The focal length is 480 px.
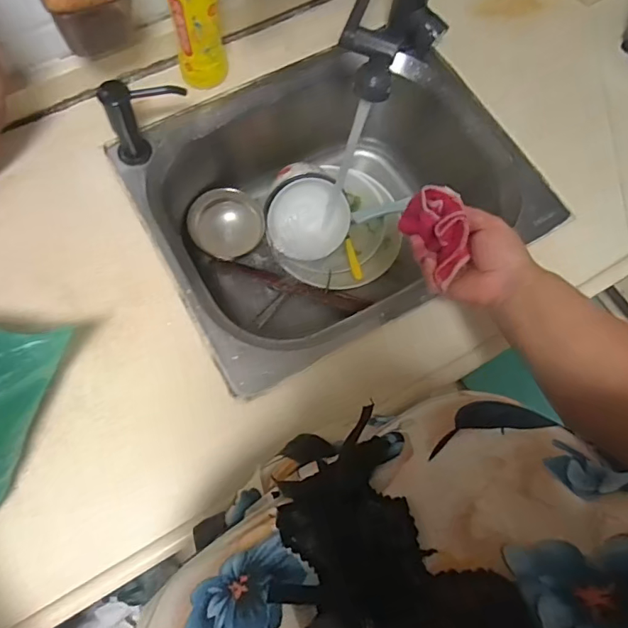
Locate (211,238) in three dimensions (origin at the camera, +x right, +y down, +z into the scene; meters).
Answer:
(-0.169, -0.125, 0.777)

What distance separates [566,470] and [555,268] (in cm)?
52.2

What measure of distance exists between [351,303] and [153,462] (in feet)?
1.279

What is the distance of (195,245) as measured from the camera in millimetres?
767

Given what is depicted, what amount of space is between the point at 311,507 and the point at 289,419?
0.867 ft

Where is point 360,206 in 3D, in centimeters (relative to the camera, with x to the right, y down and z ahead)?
(7.7, -18.2, 82.1)

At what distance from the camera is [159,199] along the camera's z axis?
2.058ft

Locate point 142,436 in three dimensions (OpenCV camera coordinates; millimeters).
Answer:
(-190, 134, 523)

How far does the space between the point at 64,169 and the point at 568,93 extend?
0.736 metres

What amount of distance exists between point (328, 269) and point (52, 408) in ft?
1.453

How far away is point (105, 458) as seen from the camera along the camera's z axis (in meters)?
0.509

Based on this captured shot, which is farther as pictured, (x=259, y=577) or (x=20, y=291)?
(x=20, y=291)

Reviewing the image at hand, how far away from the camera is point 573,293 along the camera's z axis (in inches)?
16.99

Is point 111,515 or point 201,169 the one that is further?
point 201,169

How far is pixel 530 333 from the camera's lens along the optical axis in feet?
1.424

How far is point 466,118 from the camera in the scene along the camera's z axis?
0.722 m

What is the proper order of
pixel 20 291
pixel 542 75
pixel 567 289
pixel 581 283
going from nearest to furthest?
pixel 567 289 → pixel 20 291 → pixel 581 283 → pixel 542 75

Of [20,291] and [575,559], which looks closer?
[575,559]

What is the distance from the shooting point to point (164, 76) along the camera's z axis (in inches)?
26.62

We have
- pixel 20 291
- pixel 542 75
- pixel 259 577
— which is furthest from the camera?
pixel 542 75

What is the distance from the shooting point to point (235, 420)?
53.8 cm

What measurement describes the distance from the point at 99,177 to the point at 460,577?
61.1 cm

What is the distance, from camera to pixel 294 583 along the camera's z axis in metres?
0.246
